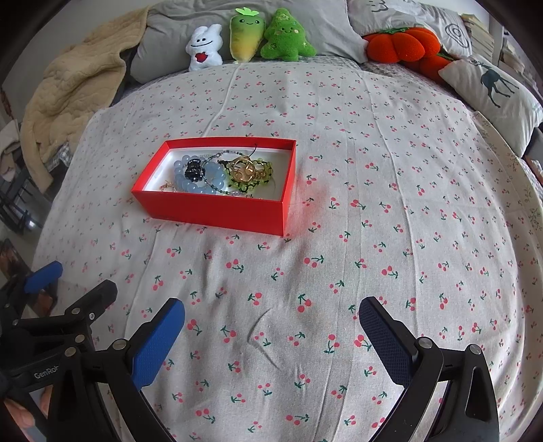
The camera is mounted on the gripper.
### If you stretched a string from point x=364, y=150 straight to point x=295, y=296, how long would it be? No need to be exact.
approximately 9 in

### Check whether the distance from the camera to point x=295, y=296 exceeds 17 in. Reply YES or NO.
NO

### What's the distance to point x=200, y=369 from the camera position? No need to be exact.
approximately 6 in

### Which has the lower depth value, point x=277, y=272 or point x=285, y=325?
point x=285, y=325

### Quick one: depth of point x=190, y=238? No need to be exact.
approximately 9 in

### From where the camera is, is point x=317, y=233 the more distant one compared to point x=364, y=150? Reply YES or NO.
NO

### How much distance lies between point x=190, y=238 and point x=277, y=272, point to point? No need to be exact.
approximately 4 in

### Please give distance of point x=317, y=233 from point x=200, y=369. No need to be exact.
approximately 7 in

